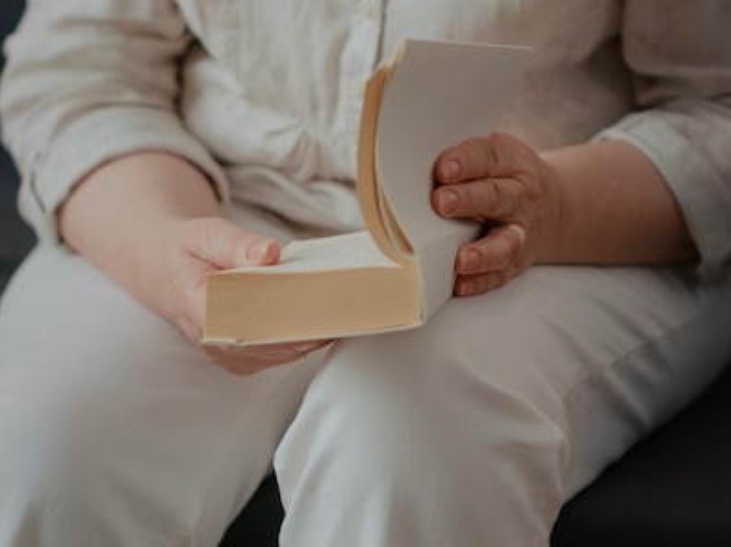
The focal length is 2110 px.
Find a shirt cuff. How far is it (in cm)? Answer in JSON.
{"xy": [99, 151], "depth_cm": 139.1}
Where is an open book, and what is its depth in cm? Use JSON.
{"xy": [386, 206], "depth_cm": 109.8}
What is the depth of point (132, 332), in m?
1.273
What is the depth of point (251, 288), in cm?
110.7
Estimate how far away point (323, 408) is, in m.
1.156
